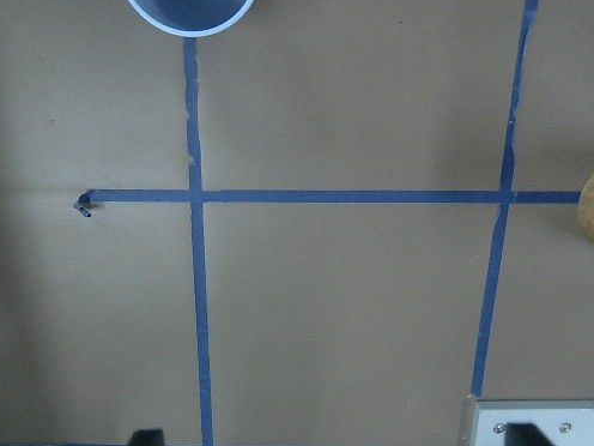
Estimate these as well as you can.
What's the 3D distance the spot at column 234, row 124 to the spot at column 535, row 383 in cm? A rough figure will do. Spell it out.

thirty-five centimetres

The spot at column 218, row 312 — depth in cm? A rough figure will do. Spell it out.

forty-seven centimetres

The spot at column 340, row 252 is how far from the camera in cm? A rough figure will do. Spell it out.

forty-six centimetres

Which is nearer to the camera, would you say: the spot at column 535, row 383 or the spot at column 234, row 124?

the spot at column 234, row 124

